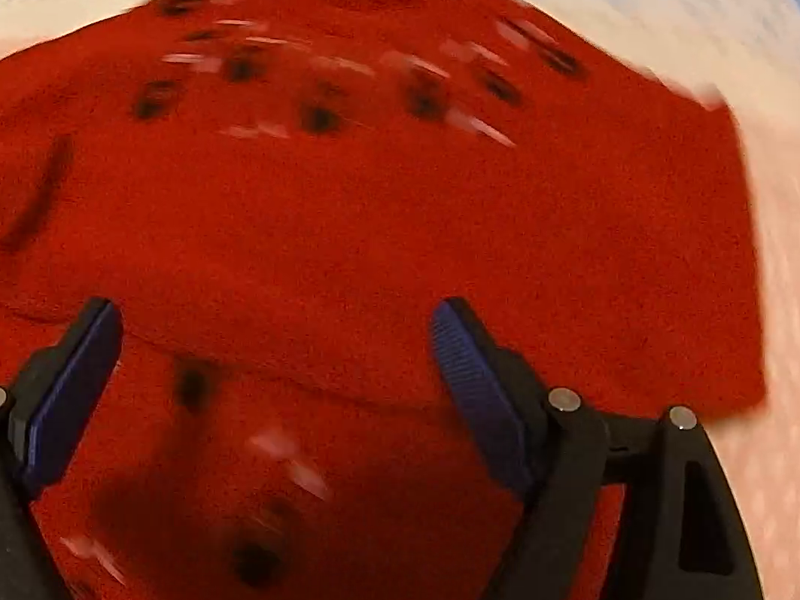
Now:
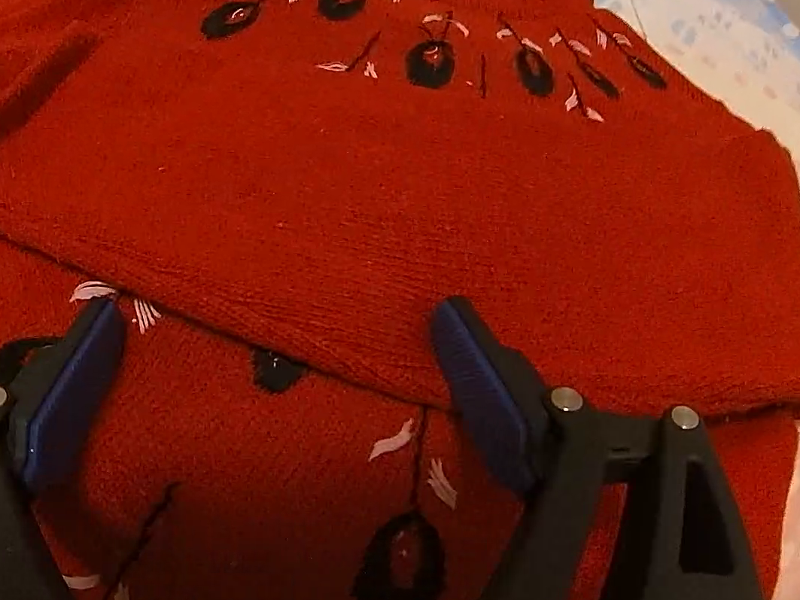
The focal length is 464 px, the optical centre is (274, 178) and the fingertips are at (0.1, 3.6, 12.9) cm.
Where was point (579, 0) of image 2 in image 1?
[489, 0]
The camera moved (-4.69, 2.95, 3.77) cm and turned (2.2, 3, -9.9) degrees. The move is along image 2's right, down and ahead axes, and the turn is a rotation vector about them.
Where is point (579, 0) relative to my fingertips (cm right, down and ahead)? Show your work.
Same point in image 1: (489, 0)
Lens distortion: too large to triangulate
Depth ≈ 21.8 cm
Right of the camera ≈ 18.3 cm
Down from the camera ≈ -10.7 cm
Offset = (right, down, depth) - fingertips = (18.3, -10.7, 21.8) - (0.1, 3.6, 12.9) = (18.2, -14.3, 8.9) cm
Between the fingers? no
